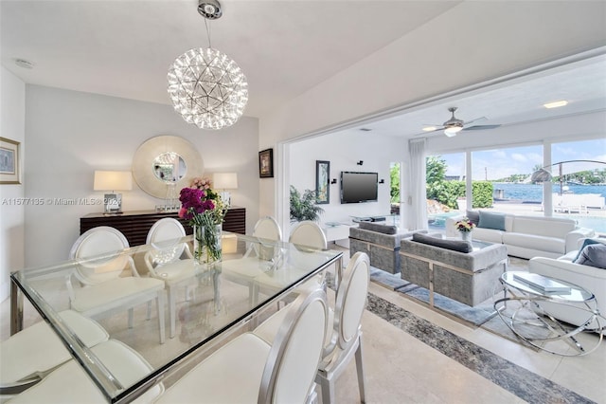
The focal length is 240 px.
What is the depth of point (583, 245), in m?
2.792
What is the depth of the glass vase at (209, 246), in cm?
193.2
